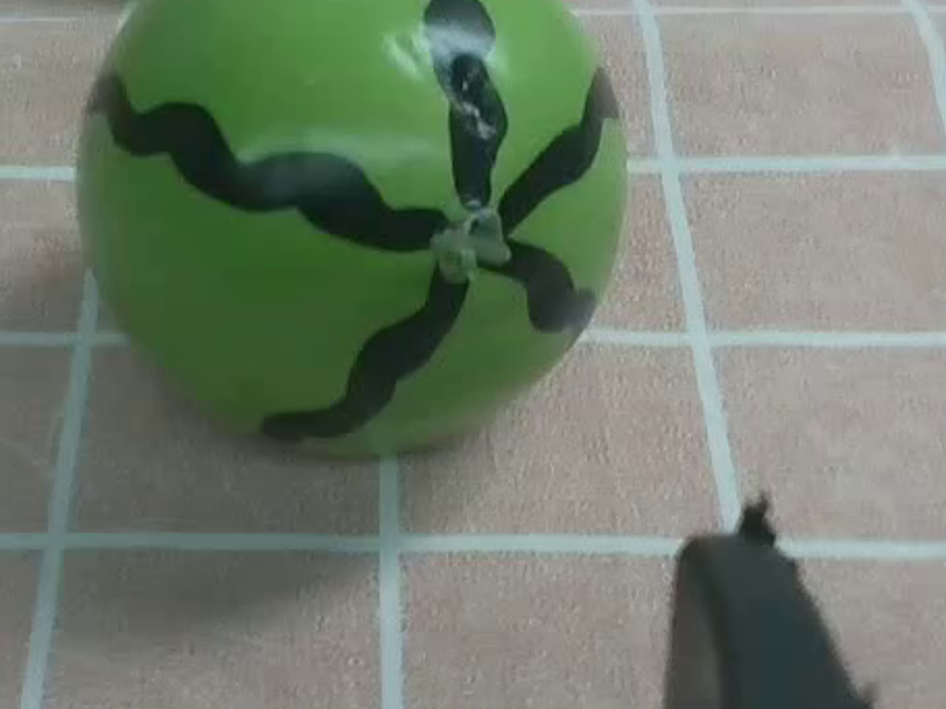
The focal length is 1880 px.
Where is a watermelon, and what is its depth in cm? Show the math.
Position in the image: (349, 183)
Edge pixels: (90, 103), (616, 253)
Apparent size = sqrt((616 - 90)^2 + (253 - 103)^2) = 547 px
True size: about 7.2 cm
Depth = focal length * true size / apparent size = 1880 * 7.2 / 547 = 24.7 cm
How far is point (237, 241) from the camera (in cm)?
22.9
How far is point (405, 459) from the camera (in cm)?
27.6
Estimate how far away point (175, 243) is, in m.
0.235
